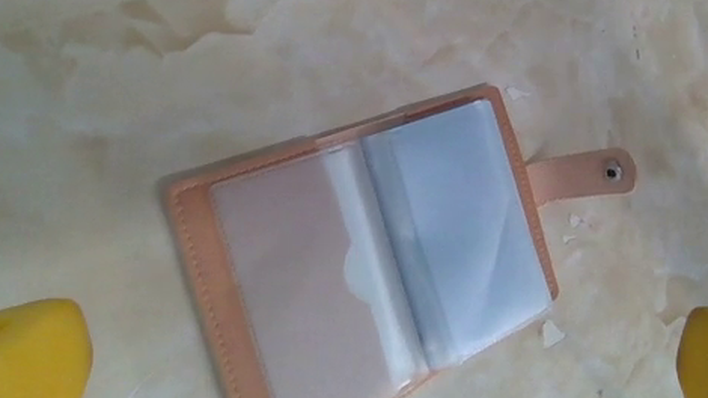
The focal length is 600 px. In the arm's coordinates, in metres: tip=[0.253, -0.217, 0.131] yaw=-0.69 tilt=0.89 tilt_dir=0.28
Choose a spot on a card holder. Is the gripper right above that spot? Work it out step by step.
Card holder: at (363, 255)
Going straight down, the gripper lands at: (169, 297)
Error right in the picture ≈ 0.067 m
Error up in the picture ≈ 0.014 m
Picture right, in the arm's axes = (cos(yaw), sin(yaw)) = (cos(-0.69), sin(-0.69)) = (0.771, -0.637)
Picture up, in the arm's axes = (-sin(yaw), cos(yaw)) = (0.637, 0.771)
Move = error right × picture right + error up × picture up = 0.067 × (0.771, -0.637) + 0.014 × (0.637, 0.771) = (0.061, -0.032) m
New position = tip + move = (0.253, -0.217) + (0.061, -0.032) = (0.314, -0.249) m
Length of the move = √(0.061² + (-0.032)²) = 0.069 m
Lined up (within 0.02 m)? 0.069 ≥ 0.02, so no
